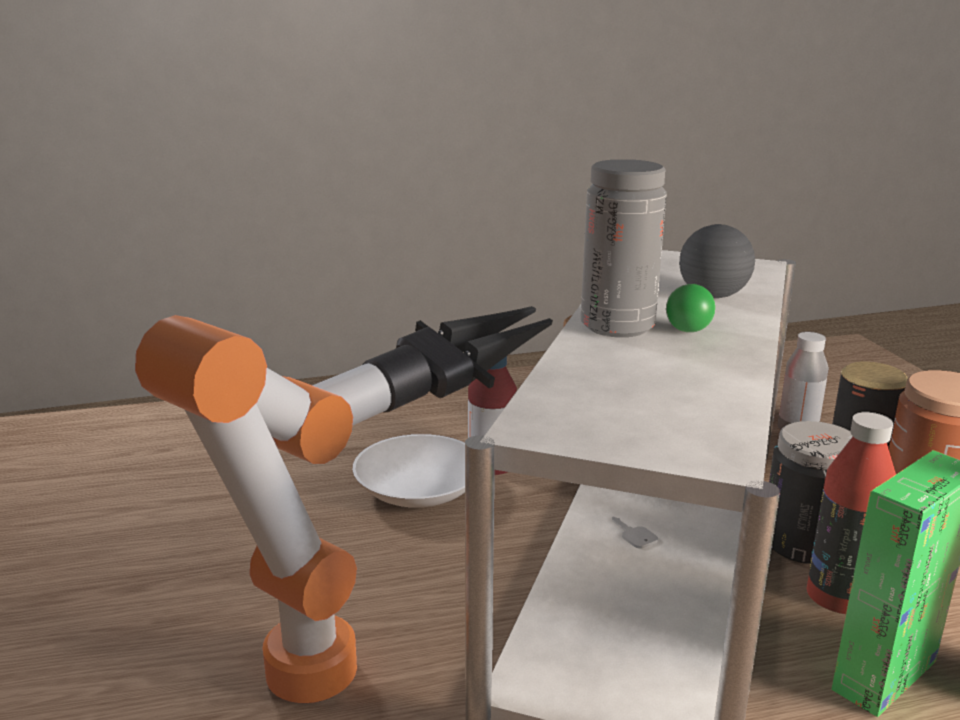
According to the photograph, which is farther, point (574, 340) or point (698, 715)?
point (574, 340)

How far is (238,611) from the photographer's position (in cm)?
77.3

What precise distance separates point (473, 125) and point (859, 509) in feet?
8.636

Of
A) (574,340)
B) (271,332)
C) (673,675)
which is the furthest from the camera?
(271,332)

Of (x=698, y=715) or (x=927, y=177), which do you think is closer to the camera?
(x=698, y=715)

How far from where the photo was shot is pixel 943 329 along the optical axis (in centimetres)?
383.7

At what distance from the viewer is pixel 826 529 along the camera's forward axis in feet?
2.499

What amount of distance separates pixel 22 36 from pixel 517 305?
1.848 meters

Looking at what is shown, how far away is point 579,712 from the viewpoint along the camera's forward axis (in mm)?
645

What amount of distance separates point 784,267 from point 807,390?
19.5 cm

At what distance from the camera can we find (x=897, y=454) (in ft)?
2.905

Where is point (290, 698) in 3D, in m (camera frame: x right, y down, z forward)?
(-0.139, 0.249, 0.670)

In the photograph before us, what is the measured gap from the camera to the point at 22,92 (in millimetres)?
2725

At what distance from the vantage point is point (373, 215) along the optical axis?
3.185 metres

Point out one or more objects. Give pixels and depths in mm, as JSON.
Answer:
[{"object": "box", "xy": [901, 583], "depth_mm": 623}, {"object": "key", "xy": [636, 535], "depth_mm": 845}]

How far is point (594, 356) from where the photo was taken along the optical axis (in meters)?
0.703

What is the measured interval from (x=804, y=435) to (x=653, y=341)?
0.202 m

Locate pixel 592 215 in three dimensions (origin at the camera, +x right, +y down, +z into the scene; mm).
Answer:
(88, -113, 713)
